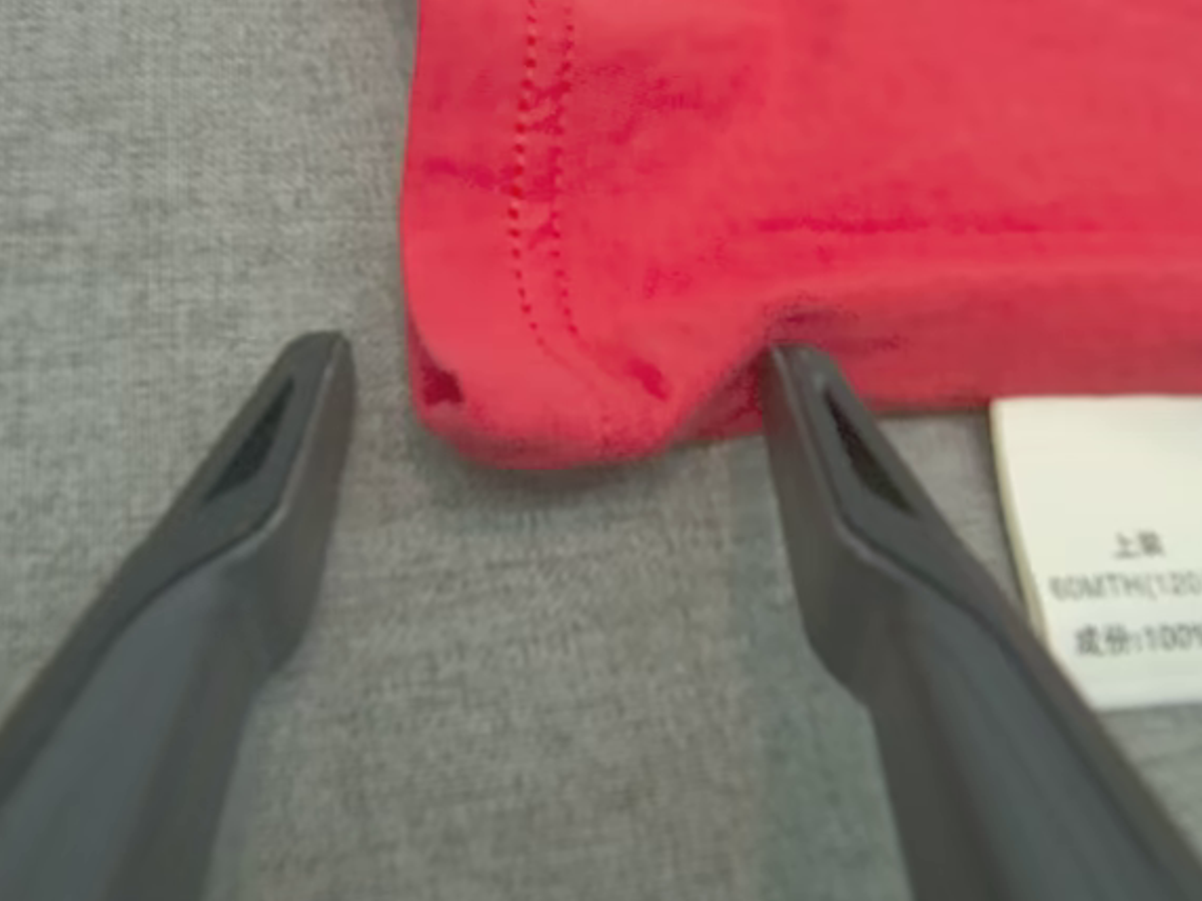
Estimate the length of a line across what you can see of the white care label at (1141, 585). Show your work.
True size ≈ 3.2 cm
Edge pixels: (1119, 395), (1156, 707)
Size in pixels = √((1156 - 1119)² + (707 - 395)²) = 314 px
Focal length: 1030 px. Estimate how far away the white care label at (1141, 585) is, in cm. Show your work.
Distance from the camera = focal length · true size / size in pixels = 1030 · 3.2 / 314 = 10.5 cm
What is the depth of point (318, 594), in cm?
9.3
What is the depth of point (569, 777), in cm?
8.8
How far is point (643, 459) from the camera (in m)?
0.103
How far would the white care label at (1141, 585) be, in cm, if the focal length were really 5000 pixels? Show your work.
Distance from the camera = focal length · true size / size in pixels = 5000 · 3.2 / 314 = 51.0 cm
